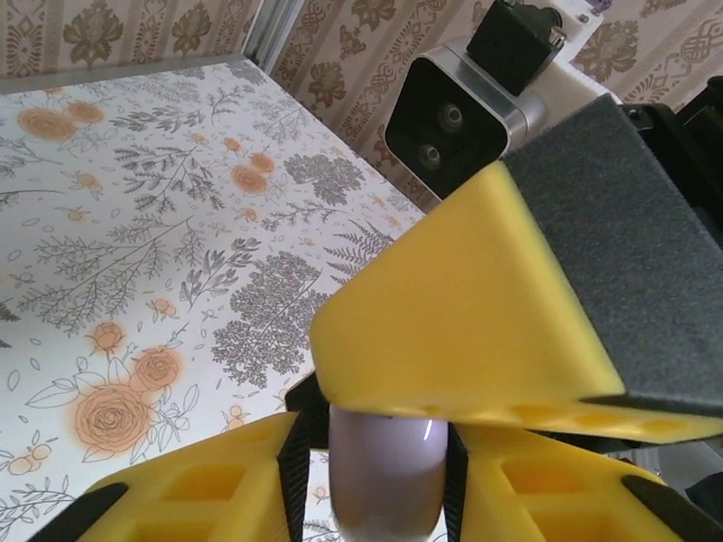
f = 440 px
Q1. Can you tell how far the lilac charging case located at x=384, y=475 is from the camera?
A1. 0.077m

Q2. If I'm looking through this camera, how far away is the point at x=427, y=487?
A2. 0.079m

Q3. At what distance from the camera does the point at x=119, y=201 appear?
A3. 0.367m

